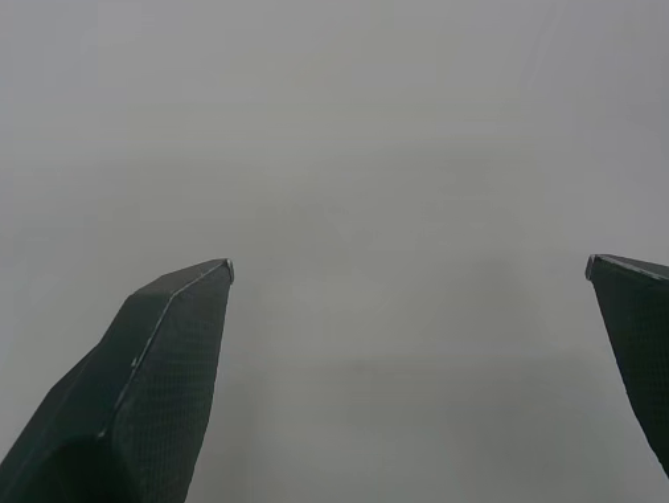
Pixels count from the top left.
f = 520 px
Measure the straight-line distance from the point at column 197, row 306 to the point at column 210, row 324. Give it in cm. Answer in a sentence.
The point at column 197, row 306 and the point at column 210, row 324 sit about 0.8 cm from each other.
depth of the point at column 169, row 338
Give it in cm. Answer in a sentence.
The depth of the point at column 169, row 338 is 7.1 cm.
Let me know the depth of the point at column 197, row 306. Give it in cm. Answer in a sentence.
From the viewpoint of this photo, the point at column 197, row 306 is 8.3 cm away.
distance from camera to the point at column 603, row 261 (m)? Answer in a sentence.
The depth of the point at column 603, row 261 is 0.094 m.
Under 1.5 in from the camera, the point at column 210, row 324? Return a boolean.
false
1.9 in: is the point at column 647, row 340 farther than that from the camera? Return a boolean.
true
